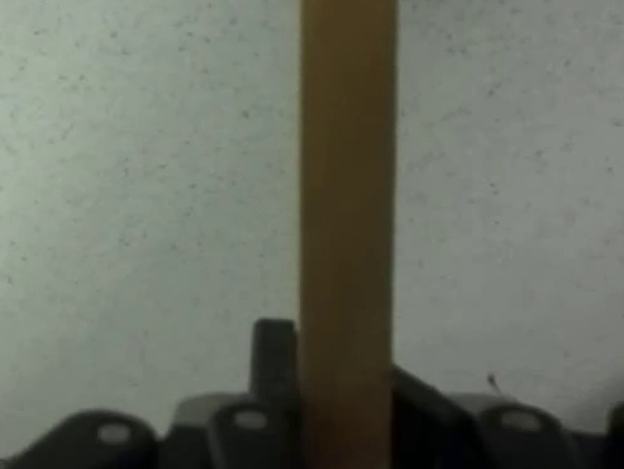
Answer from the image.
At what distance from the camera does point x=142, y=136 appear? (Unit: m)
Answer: Approximately 0.345 m.
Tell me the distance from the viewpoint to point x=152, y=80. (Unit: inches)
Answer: Depth: 13.0 in.
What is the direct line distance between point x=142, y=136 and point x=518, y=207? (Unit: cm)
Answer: ~16.2 cm
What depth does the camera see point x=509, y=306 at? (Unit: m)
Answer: Close to 0.457 m.
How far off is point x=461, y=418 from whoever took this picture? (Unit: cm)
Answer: Roughly 13.3 cm from the viewpoint.
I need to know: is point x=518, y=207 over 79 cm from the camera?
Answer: no
